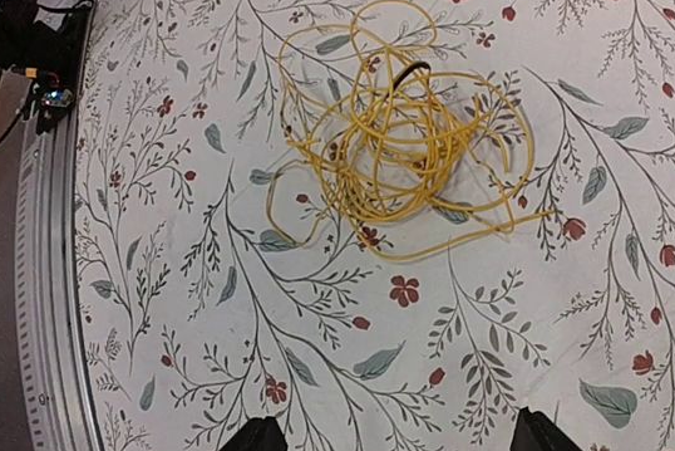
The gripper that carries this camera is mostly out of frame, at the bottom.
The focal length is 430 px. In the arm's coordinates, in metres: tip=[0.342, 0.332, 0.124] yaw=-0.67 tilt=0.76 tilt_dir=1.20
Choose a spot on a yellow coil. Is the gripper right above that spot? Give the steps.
Yellow coil: at (350, 163)
Spot straight below the gripper: (458, 384)
Error right in the picture ≈ -0.057 m
Error up in the picture ≈ 0.126 m
Picture right, in the arm's axes = (cos(yaw), sin(yaw)) = (cos(-0.67), sin(-0.67)) = (0.784, -0.621)
Picture up, in the arm's axes = (-sin(yaw), cos(yaw)) = (0.621, 0.784)
Move = error right × picture right + error up × picture up = -0.057 × (0.784, -0.621) + 0.126 × (0.621, 0.784) = (0.034, 0.134) m
Target = tip + move = (0.342, 0.332) + (0.034, 0.134) = (0.376, 0.466) m
Length of the move = √(0.034² + 0.134²) = 0.138 m
Lined up (within 0.02 m)? 0.138 ≥ 0.02, so no
